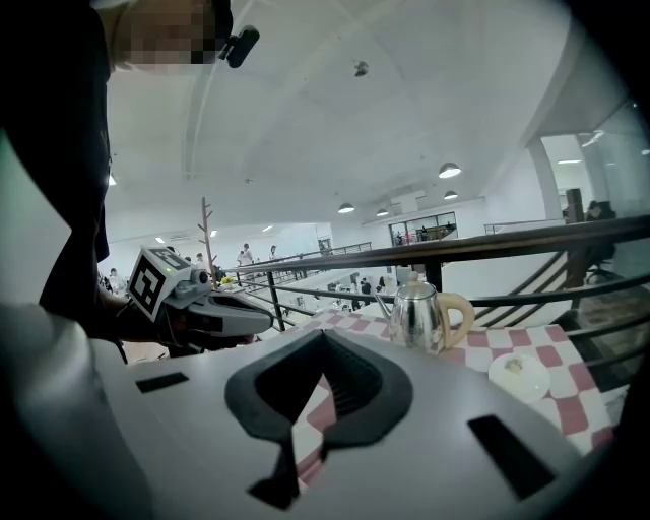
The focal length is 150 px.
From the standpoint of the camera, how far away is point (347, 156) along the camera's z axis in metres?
3.589

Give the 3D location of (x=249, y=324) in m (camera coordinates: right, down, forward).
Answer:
(-0.092, 0.081, 0.164)

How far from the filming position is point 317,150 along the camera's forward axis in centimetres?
322.8

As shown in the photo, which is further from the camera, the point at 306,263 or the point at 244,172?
the point at 244,172

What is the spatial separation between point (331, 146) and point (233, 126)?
216.8cm

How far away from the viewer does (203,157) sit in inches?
93.92

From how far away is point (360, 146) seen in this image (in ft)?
10.668

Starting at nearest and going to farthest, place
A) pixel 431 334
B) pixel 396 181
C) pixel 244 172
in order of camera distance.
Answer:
pixel 431 334 → pixel 244 172 → pixel 396 181

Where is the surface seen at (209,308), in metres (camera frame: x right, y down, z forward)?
(-0.139, 0.061, 0.152)

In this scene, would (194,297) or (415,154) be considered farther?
(415,154)

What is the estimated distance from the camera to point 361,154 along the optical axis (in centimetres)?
354.7

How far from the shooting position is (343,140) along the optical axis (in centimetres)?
301.4

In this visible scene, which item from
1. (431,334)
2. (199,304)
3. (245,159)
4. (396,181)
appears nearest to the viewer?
(199,304)

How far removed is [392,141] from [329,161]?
1680mm

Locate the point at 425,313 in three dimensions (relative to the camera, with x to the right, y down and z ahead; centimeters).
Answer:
(22.7, 12.9, 30.4)

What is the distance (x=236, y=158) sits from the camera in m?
2.785

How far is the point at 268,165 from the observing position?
330.3 centimetres

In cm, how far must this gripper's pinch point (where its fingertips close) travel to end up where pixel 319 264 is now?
81.4

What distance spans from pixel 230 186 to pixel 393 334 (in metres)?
4.699

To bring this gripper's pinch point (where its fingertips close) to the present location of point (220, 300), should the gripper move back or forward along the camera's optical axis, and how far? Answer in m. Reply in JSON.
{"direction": "forward", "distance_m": 0.088}

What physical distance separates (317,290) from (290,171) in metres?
3.799

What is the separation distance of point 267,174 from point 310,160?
3.833ft

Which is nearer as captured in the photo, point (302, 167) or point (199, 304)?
point (199, 304)

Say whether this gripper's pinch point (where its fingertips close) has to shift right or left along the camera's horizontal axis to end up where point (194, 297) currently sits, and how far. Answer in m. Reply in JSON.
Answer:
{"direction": "left", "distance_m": 0.160}

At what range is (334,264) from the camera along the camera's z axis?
842mm

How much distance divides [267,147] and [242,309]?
3759 millimetres

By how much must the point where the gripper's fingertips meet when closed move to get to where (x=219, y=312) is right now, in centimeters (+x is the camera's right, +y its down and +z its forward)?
(-11.6, 1.1, 4.5)
